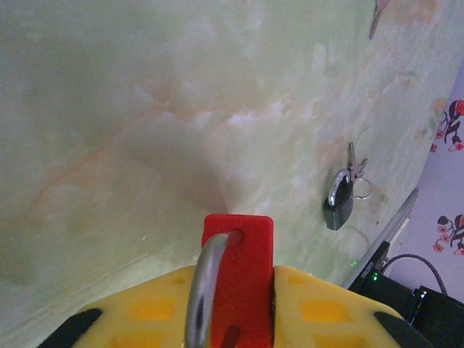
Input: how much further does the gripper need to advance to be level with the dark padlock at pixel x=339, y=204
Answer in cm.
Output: Roughly 10 centimetres
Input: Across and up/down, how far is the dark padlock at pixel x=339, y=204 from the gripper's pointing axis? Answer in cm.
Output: 8 centimetres to the right, then 5 centimetres down
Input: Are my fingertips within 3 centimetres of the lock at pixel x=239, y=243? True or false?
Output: True
